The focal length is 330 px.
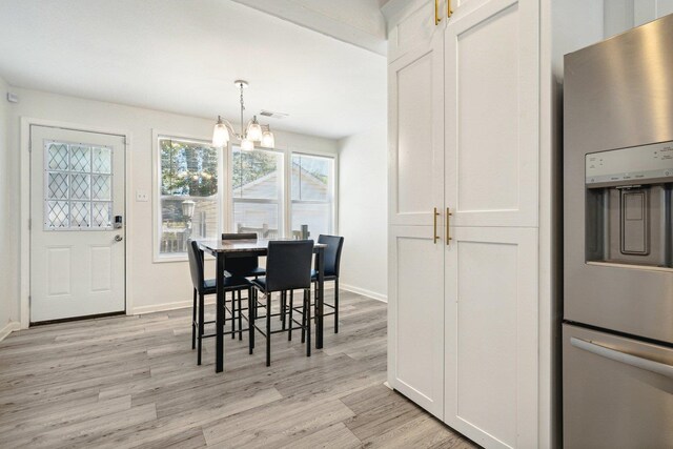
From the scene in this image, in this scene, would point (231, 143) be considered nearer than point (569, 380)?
No

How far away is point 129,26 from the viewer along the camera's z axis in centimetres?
232

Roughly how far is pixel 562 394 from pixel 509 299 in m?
0.41

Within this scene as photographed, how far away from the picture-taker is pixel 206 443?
1.69 m

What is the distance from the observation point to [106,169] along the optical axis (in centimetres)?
388

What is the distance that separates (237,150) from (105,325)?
2.66 m

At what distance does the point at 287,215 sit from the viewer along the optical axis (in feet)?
16.8

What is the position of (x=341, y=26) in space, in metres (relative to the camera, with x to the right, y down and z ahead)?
(0.03, -1.20, 1.98)

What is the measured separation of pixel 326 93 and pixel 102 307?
3585 millimetres

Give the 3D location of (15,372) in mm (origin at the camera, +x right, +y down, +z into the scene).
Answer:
(-2404, 1109, 2453)

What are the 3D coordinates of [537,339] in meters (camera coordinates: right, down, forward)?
(0.83, 0.47, 1.34)

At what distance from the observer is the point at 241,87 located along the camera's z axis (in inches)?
131

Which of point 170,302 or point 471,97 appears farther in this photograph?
point 170,302

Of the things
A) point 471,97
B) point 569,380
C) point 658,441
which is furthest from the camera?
point 471,97

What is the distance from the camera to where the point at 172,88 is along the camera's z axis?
3.42 meters

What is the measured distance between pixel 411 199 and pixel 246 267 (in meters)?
2.16

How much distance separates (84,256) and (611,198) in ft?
15.3

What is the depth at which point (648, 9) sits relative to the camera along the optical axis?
59.3 inches

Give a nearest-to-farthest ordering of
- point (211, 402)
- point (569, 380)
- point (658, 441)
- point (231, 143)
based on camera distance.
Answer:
point (658, 441) → point (569, 380) → point (211, 402) → point (231, 143)

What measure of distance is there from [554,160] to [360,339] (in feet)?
7.84

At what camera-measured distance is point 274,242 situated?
2.54m

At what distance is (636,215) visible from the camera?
1.11m

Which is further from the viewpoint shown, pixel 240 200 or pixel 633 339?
pixel 240 200
